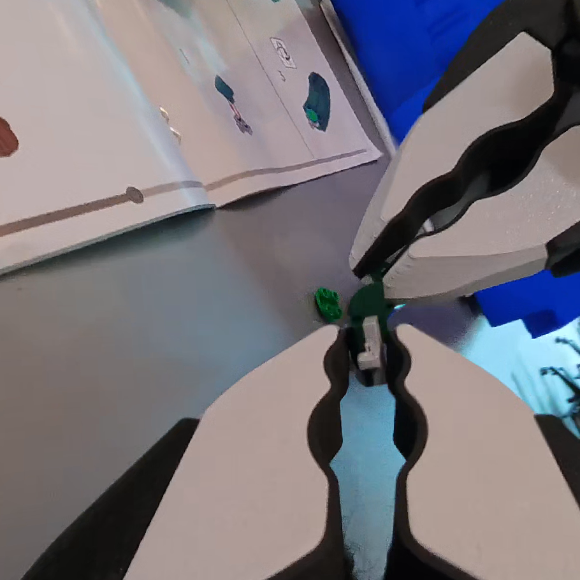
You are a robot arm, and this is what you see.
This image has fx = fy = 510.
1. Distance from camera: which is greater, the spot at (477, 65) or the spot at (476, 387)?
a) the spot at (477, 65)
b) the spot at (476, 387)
a
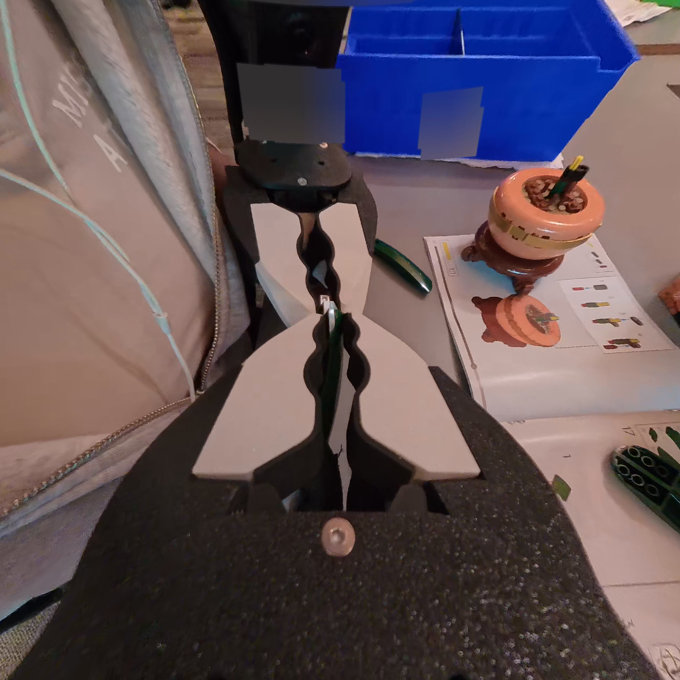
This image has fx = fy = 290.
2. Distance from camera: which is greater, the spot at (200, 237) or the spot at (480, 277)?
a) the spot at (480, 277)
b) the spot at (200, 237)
a
